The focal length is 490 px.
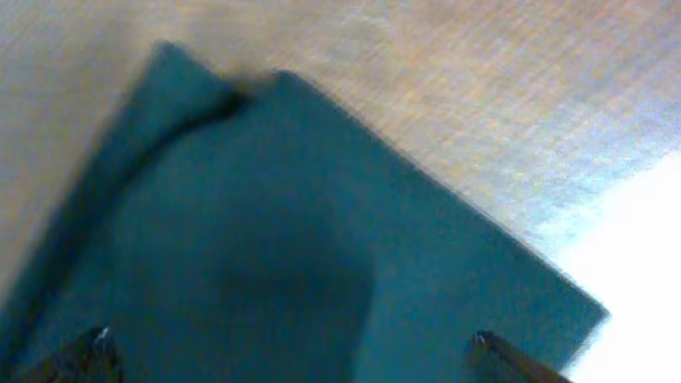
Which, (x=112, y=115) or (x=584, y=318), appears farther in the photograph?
(x=112, y=115)

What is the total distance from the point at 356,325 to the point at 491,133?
7.2cm

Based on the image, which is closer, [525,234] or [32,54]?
[525,234]

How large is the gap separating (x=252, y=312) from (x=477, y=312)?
70 mm

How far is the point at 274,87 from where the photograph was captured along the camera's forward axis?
0.524 feet

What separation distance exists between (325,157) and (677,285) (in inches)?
4.14

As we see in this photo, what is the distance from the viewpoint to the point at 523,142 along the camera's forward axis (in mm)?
150

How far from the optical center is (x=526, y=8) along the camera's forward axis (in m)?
0.151

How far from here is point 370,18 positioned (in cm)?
15.7

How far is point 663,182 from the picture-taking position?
0.476 ft

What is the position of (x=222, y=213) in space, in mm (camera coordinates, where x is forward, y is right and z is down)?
(160, -40, 7)

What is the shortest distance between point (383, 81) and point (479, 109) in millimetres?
30

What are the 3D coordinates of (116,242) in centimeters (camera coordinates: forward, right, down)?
(16.5, -7.9, 1.8)

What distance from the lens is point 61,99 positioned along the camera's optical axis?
0.170 meters

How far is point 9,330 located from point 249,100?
0.407 ft

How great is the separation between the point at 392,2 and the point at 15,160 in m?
0.149

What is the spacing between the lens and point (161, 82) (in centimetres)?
16.5

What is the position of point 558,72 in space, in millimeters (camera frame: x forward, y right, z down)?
(149, 64, -36)

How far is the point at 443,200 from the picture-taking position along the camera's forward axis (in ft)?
0.499

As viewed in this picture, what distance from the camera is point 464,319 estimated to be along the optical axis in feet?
0.492
